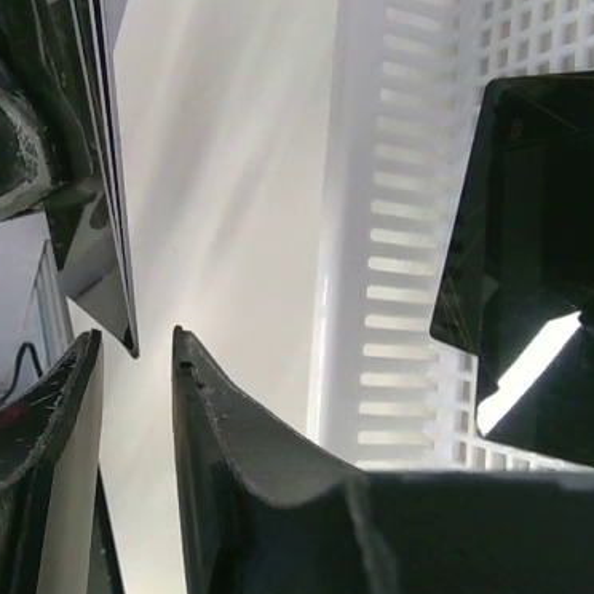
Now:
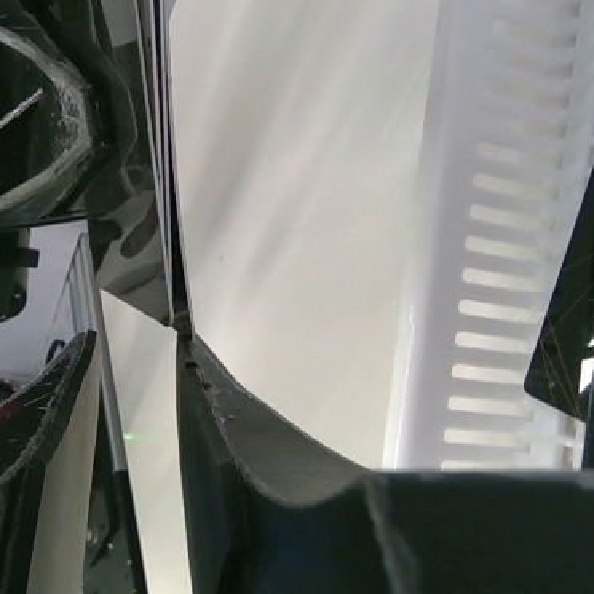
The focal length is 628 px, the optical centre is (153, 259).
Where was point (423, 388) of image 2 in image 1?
[339, 338]
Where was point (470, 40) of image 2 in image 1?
[366, 26]
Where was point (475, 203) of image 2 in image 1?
[379, 171]
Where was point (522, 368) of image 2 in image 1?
[427, 316]
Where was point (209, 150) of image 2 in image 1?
[162, 147]
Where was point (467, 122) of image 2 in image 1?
[367, 98]
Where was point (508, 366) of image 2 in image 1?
[415, 315]
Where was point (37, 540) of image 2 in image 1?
on the gripper
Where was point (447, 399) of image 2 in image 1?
[362, 347]
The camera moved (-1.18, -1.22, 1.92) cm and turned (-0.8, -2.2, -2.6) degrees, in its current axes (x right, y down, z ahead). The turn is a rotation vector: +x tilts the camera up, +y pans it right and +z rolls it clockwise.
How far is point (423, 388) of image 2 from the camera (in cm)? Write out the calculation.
Same point in image 1: (339, 338)
Lens distortion: small
With the camera's turn undone = (339, 338) rotated by (0.8, 2.2, 2.6) degrees = (362, 339)
Parallax in x = 362 - 423 = -61 px
Pixels from centre = 362 - 153 = 209 px
Depth = (focal length · move right - pixels from centre · move ahead) / parallax = (628 · (-1.18) - 209 · 1.92) / (-61) = (-741.04 - 401.28) / (-61) = -1142.32 / (-61) = 18.7 cm
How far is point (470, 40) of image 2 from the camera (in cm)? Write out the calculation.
Same point in image 1: (366, 26)
Lens distortion: small
With the camera's turn undone = (366, 26) rotated by (0.8, 2.2, 2.6) degrees = (405, 23)
Parallax in x = 405 - 470 = -65 px
Pixels from centre = 405 - 153 = 252 px
Depth = (focal length · move right - pixels from centre · move ahead) / parallax = (628 · (-1.18) - 252 · 1.92) / (-65) = (-741.04 - 483.84) / (-65) = -1224.88 / (-65) = 18.8 cm
